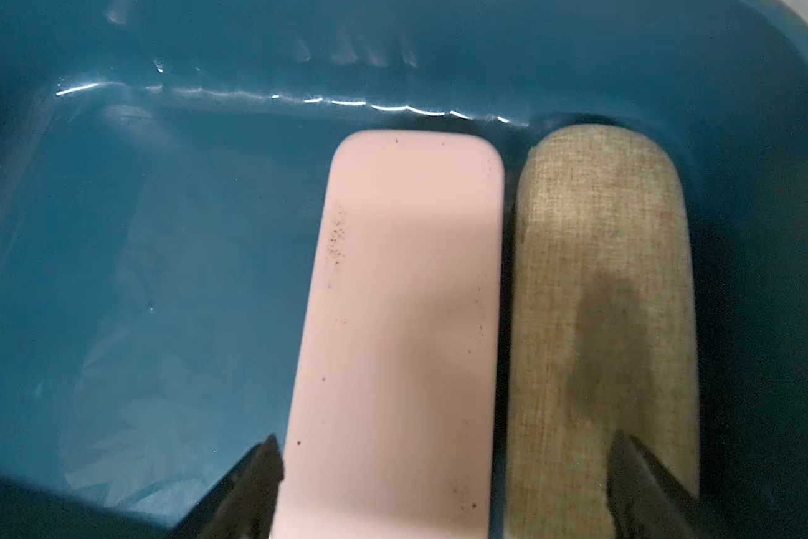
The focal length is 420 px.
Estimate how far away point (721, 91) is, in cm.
14.9
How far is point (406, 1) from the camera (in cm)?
15.7
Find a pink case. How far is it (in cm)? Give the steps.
Location: (384, 495)
Edges: (298, 364), (495, 376)
Size in the image = √((495 − 298)² + (376 − 364)²) = 197 px
Actual size ≈ 6.8 cm
Distance = focal length × actual size / size in the image = 420 × 6.8 / 197 = 14.5 cm
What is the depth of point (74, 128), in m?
0.213
